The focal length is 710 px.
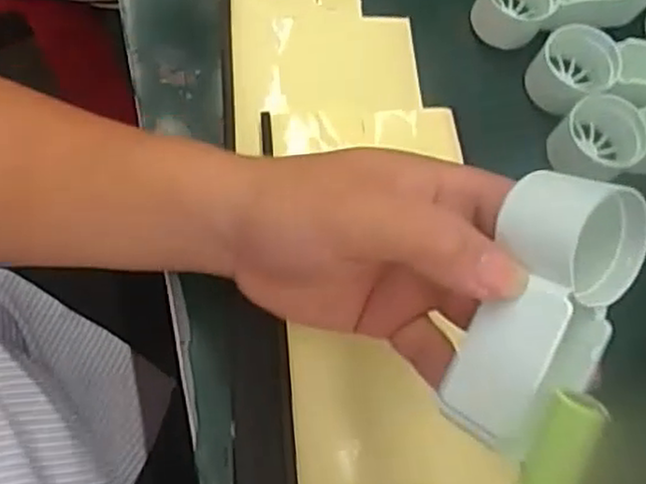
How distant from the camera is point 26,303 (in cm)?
45.9

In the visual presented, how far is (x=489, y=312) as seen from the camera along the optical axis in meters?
0.246

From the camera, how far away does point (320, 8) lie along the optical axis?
1.311 ft

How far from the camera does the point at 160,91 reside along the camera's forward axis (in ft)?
1.252

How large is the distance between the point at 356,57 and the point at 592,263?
193 millimetres

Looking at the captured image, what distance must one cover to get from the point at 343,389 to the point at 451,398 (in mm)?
95

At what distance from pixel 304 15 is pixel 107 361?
26.1 cm

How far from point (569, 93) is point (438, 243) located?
0.188 metres

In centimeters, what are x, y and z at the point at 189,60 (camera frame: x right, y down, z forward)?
(-7.6, -10.3, 38.9)

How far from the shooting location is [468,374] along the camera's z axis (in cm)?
24.5

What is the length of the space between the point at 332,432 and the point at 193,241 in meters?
0.111

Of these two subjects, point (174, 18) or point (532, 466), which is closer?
point (532, 466)

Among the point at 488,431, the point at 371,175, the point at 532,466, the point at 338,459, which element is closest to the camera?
the point at 532,466

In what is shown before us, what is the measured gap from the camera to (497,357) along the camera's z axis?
240 millimetres

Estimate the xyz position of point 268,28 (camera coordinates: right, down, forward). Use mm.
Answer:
(-30, -119, 386)

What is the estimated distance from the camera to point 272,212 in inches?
10.04

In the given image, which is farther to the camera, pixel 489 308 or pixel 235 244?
pixel 235 244

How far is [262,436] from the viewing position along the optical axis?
16.15 inches

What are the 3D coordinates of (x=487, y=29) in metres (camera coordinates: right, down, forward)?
(0.094, -0.123, 0.413)

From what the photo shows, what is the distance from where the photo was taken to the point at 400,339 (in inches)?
11.75

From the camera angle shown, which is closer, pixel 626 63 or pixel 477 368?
pixel 477 368

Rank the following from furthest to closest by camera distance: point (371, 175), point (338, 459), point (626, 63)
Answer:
point (626, 63) > point (338, 459) > point (371, 175)

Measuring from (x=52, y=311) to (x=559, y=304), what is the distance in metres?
0.347
